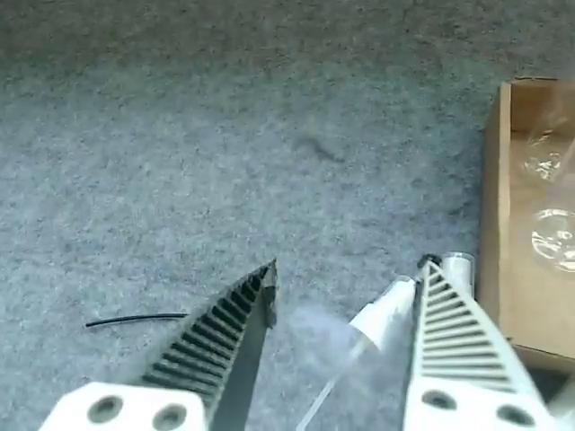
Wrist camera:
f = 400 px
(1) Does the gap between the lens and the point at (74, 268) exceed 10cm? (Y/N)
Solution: Y
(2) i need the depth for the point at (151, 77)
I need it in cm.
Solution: 33.7cm
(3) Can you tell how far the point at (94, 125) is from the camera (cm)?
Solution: 31.9cm
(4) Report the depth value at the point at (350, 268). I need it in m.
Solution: 0.237m
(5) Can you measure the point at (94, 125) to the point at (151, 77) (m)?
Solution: 0.061m
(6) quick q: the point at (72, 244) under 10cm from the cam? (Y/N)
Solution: N
